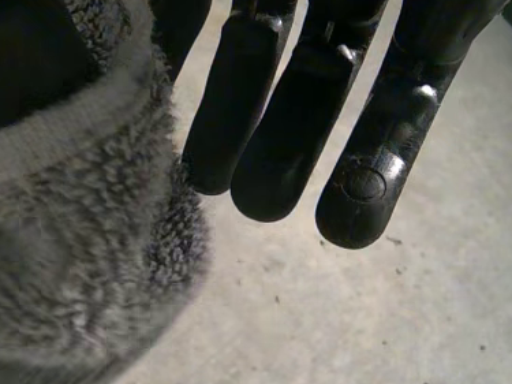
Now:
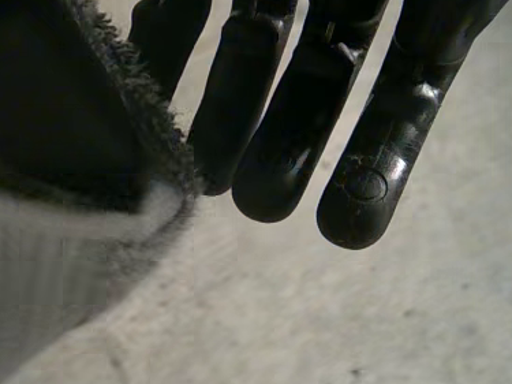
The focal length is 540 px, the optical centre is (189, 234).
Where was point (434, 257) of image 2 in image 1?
[445, 322]
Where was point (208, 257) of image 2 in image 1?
[214, 355]
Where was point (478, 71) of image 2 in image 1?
[461, 127]
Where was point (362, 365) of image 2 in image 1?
out of view
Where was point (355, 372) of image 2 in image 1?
out of view
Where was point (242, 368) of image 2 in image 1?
out of view
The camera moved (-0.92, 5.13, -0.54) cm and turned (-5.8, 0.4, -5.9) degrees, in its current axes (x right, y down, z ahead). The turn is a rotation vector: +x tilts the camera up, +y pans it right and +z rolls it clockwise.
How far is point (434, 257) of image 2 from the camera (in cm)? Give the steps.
Same point in image 1: (445, 322)
Lens distortion: small
With the camera's turn undone = (445, 322) rotated by (5.8, -0.4, 5.9) degrees = (430, 292)
Disparity in y = 292 - 257 = 35 px
Pixels from centre = 292 - 234 = 58 px
Depth = (focal length * move down - pixels from centre * move ahead) / disparity = (540 * 5.13 - 58 * (-0.54)) / 35 = (2770.2 - (-31.32)) / 35 = 2801.52 / 35 = 80.0 cm
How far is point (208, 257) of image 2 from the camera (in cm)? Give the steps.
Same point in image 1: (214, 355)
Lens distortion: small
With the camera's turn undone = (214, 355) rotated by (5.8, -0.4, 5.9) degrees = (200, 300)
Disparity in y = 300 - 257 = 43 px
Pixels from centre = 300 - 234 = 66 px
Depth = (focal length * move down - pixels from centre * move ahead) / disparity = (540 * 5.13 - 66 * (-0.54)) / 43 = (2770.2 - (-35.64)) / 43 = 2805.84 / 43 = 65.3 cm
